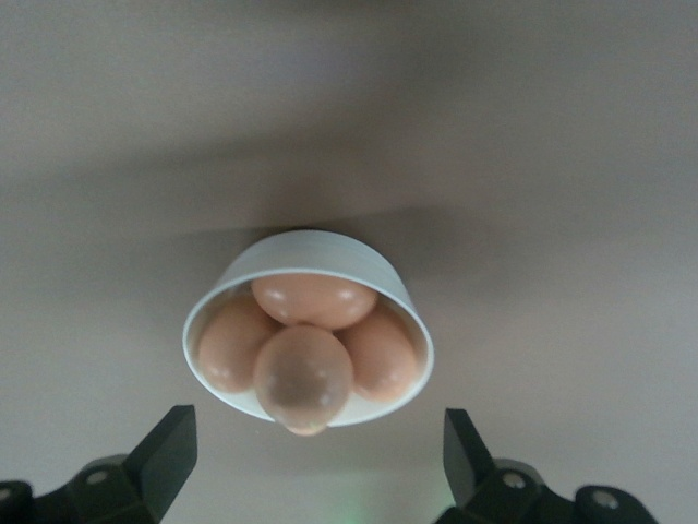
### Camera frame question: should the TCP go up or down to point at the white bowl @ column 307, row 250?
up

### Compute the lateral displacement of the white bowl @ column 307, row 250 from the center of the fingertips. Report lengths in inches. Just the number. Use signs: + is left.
0.3

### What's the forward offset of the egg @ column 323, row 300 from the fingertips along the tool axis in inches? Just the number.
0.9

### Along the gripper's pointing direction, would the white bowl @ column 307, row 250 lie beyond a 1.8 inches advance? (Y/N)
N.

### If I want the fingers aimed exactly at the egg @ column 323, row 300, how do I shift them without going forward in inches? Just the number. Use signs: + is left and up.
(0.0, 1.6)

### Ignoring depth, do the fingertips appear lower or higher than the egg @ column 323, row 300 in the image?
Lower.

